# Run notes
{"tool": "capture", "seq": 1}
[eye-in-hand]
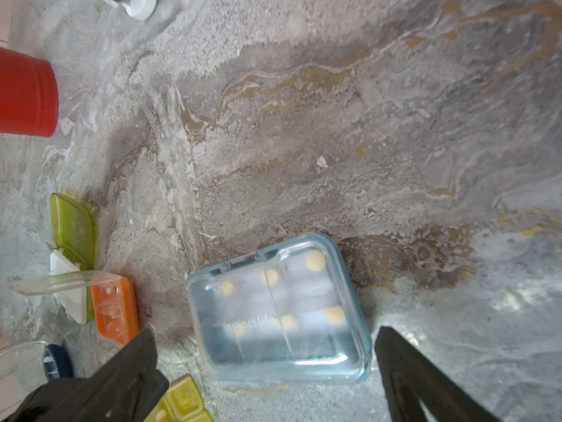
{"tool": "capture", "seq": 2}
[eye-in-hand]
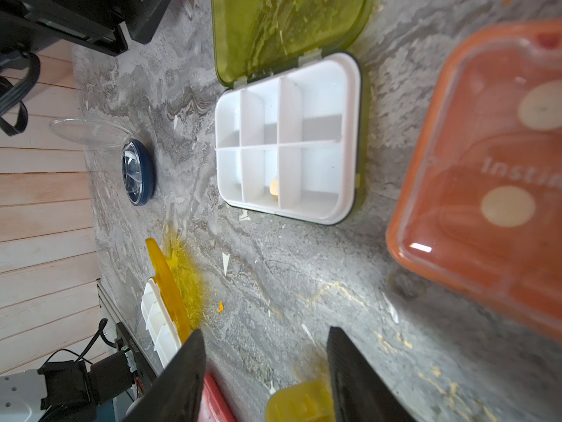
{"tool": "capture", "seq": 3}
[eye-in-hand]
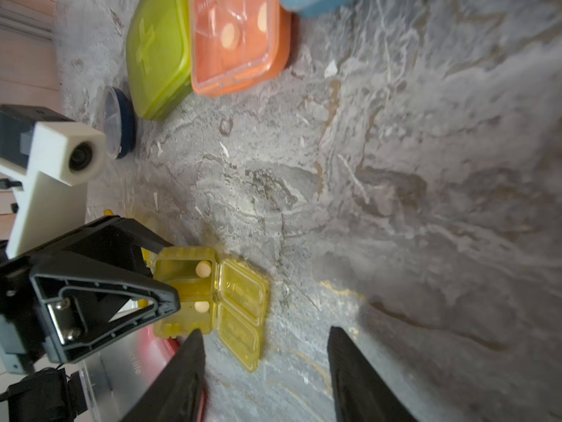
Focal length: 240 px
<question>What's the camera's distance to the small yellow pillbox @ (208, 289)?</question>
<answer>16.3 cm.</answer>
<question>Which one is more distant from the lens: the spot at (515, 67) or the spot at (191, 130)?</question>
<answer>The spot at (191, 130).</answer>
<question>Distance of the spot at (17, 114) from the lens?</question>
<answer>12.7 cm.</answer>
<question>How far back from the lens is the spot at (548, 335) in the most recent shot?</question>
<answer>6.9 cm.</answer>
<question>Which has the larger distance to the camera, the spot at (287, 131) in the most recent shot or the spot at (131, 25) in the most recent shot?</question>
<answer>The spot at (131, 25) in the most recent shot.</answer>
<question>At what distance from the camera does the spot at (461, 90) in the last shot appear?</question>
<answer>7.5 cm.</answer>
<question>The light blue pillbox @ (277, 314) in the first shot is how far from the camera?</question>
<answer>14.8 cm.</answer>
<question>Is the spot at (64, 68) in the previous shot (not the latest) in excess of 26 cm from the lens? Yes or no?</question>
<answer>Yes.</answer>
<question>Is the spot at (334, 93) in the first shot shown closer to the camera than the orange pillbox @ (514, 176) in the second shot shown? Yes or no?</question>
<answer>No.</answer>
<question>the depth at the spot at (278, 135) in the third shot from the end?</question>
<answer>14.5 cm.</answer>
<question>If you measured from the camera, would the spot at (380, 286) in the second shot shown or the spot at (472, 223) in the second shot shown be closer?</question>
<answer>The spot at (472, 223) in the second shot shown.</answer>
